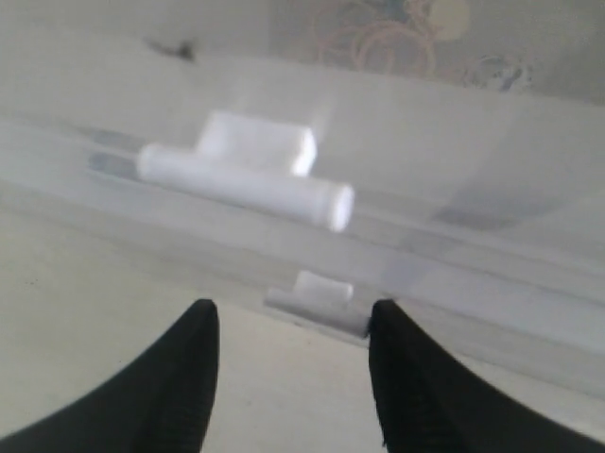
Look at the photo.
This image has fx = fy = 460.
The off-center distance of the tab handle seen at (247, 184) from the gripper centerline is 0.3 inches left.
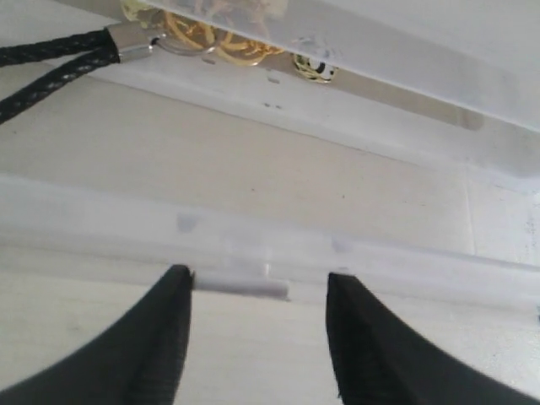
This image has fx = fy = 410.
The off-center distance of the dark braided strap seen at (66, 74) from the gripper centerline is 2.9 inches left.
